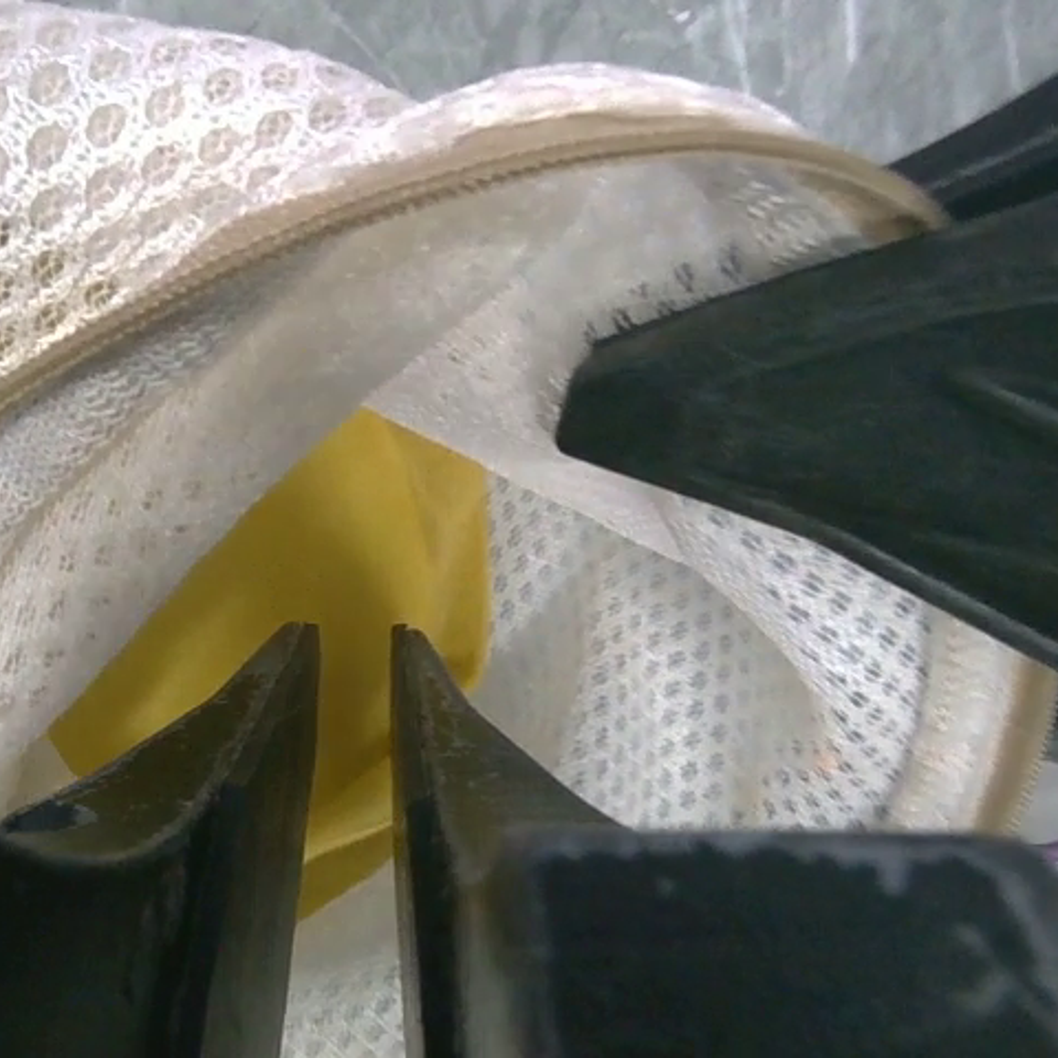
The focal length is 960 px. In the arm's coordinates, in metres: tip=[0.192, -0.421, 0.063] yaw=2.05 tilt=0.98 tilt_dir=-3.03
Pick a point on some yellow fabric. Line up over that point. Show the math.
Yellow fabric: at (351, 556)
Spot straight below the gripper: (337, 642)
Error right in the image ≈ 0.002 m
Error up in the image ≈ 0.014 m
Image right, in the arm's axes = (cos(yaw), sin(yaw)) = (cos(2.05), sin(2.05)) = (-0.461, 0.887)
Image up, in the arm's axes = (-sin(yaw), cos(yaw)) = (-0.887, -0.461)
Move = error right × image right + error up × image up = 0.002 × (-0.461, 0.887) + 0.014 × (-0.887, -0.461) = (-0.013, -0.005) m
New position = tip + move = (0.192, -0.421) + (-0.013, -0.005) = (0.179, -0.426) m
Distance to move = √((-0.013)² + (-0.005)²) = 0.014 m
Already lined up (within 0.02 m)? 0.014 < 0.02, so yes
